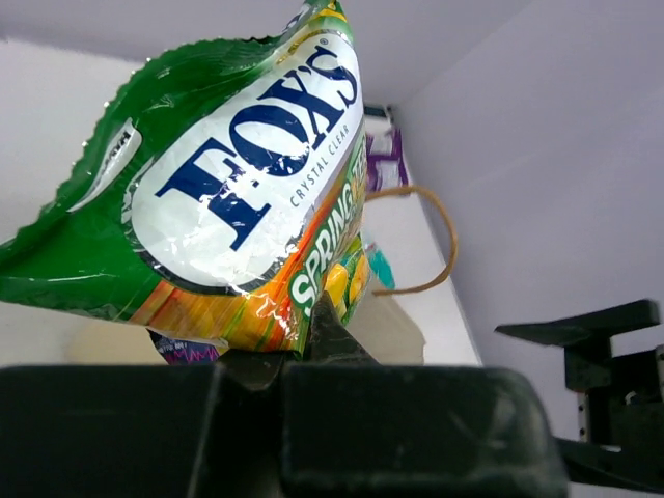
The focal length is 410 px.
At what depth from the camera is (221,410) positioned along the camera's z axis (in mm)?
41

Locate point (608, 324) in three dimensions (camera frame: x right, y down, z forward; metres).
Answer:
(0.235, 0.059, 0.333)

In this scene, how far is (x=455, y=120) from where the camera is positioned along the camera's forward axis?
32.70 inches

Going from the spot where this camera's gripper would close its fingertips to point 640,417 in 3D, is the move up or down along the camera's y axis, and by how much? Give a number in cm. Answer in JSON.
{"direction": "down", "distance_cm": 10.9}

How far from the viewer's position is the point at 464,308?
2.811ft

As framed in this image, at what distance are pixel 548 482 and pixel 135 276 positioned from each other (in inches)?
3.08

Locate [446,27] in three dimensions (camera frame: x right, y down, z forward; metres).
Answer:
(0.215, -0.396, 0.708)

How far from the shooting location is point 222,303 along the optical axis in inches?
3.44

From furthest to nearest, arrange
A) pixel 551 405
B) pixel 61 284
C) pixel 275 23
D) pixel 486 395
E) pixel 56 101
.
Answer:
1. pixel 551 405
2. pixel 275 23
3. pixel 56 101
4. pixel 61 284
5. pixel 486 395

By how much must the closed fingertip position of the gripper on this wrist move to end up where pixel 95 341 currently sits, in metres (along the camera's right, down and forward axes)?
(-0.231, 0.075, 0.268)

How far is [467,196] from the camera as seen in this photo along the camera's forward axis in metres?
0.83

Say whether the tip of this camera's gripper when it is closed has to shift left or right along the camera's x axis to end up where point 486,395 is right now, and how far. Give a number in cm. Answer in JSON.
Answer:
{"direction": "right", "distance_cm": 1.8}

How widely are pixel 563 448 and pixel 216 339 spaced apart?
33.1 centimetres

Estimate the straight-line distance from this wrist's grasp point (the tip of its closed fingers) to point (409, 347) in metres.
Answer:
0.21

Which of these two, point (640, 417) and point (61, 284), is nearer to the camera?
point (61, 284)

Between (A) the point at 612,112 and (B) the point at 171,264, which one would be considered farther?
(A) the point at 612,112

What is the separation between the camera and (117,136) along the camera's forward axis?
9.1cm

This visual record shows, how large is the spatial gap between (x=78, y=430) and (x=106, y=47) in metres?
0.65

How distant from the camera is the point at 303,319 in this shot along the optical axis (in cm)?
10.2

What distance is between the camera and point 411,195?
33.10 inches

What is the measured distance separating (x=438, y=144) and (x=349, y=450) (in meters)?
0.91

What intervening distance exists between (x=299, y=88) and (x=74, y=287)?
7.2 centimetres

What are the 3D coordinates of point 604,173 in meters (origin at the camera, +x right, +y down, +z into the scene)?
(0.449, -0.127, 0.645)

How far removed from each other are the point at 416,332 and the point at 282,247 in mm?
267

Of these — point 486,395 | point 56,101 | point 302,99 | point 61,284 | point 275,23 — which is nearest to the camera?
point 486,395

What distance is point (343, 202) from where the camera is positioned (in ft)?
0.39
